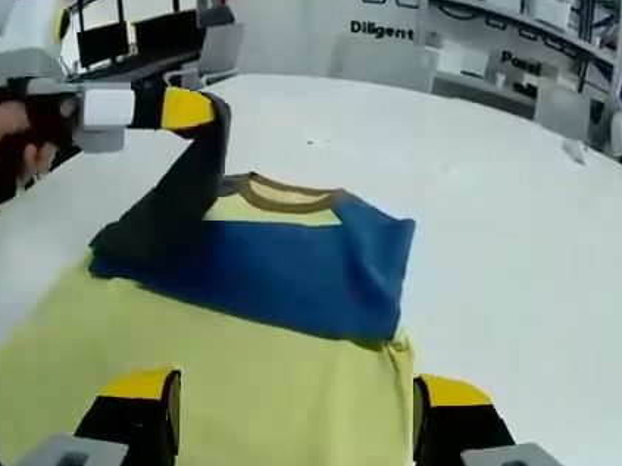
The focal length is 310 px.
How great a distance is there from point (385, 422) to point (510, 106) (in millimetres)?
2255

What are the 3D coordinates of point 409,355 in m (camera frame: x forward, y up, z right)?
(0.209, -0.090, 0.074)

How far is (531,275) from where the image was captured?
0.933ft

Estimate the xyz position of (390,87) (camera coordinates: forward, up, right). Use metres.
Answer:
(0.939, 0.487, 0.273)

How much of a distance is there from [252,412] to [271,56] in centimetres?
286.3

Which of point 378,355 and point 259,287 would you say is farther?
point 259,287

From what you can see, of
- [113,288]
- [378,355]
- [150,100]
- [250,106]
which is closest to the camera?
[150,100]

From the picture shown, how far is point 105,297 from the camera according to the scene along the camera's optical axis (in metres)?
0.24

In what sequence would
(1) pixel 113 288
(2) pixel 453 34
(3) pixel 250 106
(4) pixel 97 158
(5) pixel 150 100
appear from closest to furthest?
(5) pixel 150 100, (1) pixel 113 288, (4) pixel 97 158, (3) pixel 250 106, (2) pixel 453 34

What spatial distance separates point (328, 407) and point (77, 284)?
0.873ft

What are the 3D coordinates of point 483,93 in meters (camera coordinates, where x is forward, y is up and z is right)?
(1.745, 0.954, 1.199)

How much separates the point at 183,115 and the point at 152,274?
15.4cm

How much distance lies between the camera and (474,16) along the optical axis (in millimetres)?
1809

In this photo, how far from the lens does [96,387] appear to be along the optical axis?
0.568 ft

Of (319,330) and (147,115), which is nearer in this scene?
(147,115)

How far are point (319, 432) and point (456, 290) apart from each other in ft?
0.59

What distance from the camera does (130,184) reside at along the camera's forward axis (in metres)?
0.41

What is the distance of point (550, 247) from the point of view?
0.32m

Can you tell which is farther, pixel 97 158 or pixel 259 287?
pixel 97 158

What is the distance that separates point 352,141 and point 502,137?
43.2 centimetres

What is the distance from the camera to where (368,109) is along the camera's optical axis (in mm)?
701

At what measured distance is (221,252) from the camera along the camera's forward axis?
29.4 centimetres

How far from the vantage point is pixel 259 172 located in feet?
1.41
